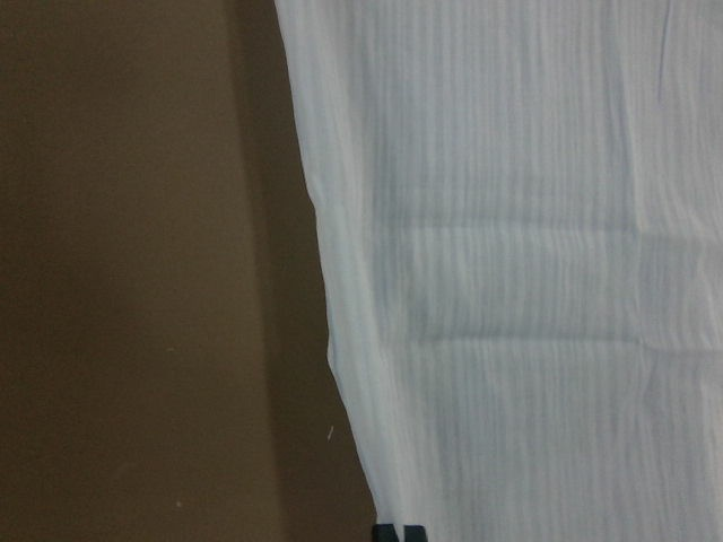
If I'm looking through this camera, how far away is pixel <504, 408>?
[A] 5.0 in
[B] 11.6 in
[C] 7.6 in
C

how far is it pixel <146, 446> to pixel <504, 408>
[A] 5.0 in
[B] 2.6 in
A

please estimate depth for pixel <17, 340>
[A] 4.3 in
[B] 10.9 in
[C] 6.8 in
[D] 2.7 in
C

Find the depth of pixel <141, 27>.
[A] 3.6 in
[B] 0.9 in
[C] 7.2 in
[D] 1.8 in
C

What's the range from the camera to pixel <374, 328>?
[A] 4.1 in
[B] 7.2 in
[C] 1.3 in
[D] 2.3 in
B

I'm wondering how far pixel <656, 250> is from pixel <17, 340>.
[A] 15.0 in
[B] 9.1 in
B

Estimate how far from the lens pixel <656, 250> is.
[A] 15.2 in
[B] 8.0 in
[C] 29.0 in
[D] 4.2 in
B

What's the depth of pixel <331, 235> in this frame?
[A] 7.2 in
[B] 2.2 in
[C] 13.0 in
[D] 4.0 in
A

